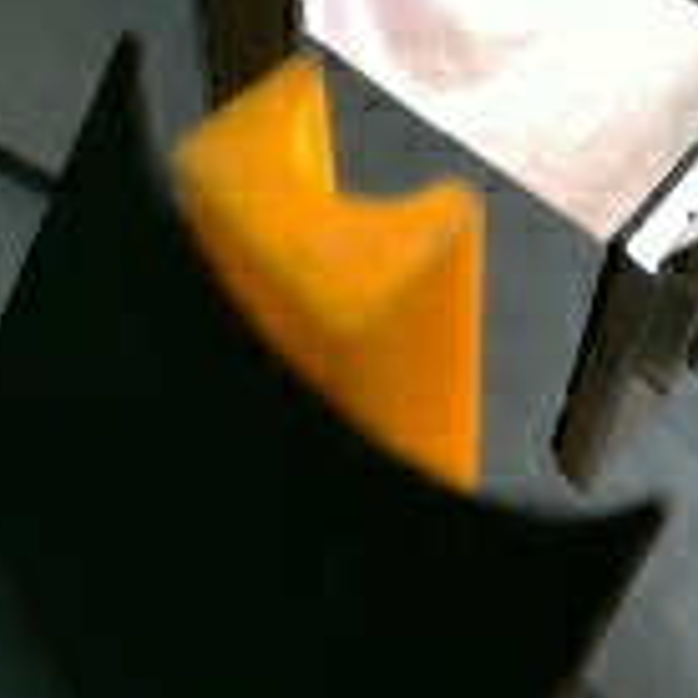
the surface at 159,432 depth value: 13.3 cm
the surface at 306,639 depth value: 11.3 cm
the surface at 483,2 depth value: 65.4 cm
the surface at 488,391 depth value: 39.4 cm
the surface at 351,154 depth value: 51.5 cm
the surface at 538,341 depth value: 41.8 cm
